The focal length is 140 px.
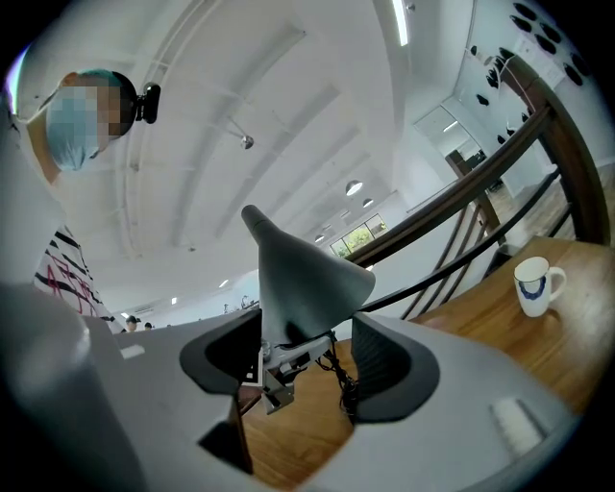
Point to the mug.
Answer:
[535, 285]

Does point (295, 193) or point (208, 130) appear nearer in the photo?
point (208, 130)

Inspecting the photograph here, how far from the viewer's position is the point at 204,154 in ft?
7.687

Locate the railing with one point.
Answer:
(461, 192)

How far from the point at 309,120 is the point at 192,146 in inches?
104.35

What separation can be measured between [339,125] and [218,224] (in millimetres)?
4852

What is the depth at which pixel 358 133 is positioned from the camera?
3777 mm

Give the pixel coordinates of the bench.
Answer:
(538, 356)

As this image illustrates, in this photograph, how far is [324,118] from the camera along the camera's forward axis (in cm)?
296.7

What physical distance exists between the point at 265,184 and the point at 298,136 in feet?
5.416

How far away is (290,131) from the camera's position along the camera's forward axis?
9.699 ft

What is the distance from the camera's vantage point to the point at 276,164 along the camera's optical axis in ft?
12.115

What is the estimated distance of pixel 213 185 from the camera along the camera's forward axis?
3.178 m

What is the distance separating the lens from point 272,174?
392.5 cm

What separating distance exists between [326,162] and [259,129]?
2.524m

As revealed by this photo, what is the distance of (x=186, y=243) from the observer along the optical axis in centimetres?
421.9

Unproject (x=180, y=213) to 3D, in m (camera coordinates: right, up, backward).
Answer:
(-3.331, 0.789, -3.181)

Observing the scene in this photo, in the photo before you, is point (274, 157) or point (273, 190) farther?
point (273, 190)

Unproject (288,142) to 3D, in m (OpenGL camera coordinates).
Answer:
(-0.381, 2.542, -3.239)

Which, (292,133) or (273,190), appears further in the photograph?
(273,190)
